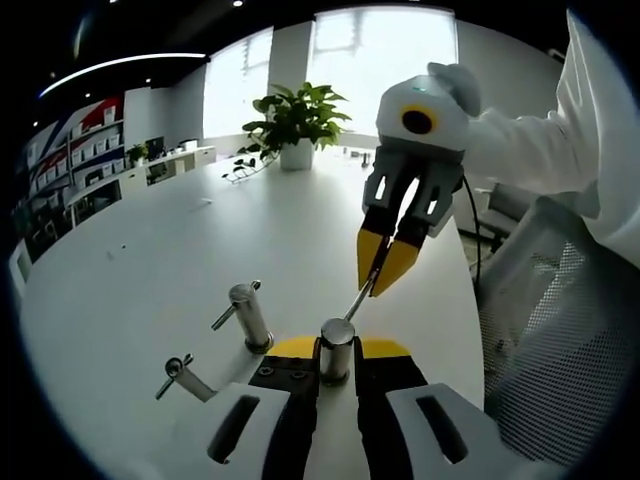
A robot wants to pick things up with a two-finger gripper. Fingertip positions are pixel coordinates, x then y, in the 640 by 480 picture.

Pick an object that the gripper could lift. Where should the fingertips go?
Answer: [[226, 324], [270, 325]]

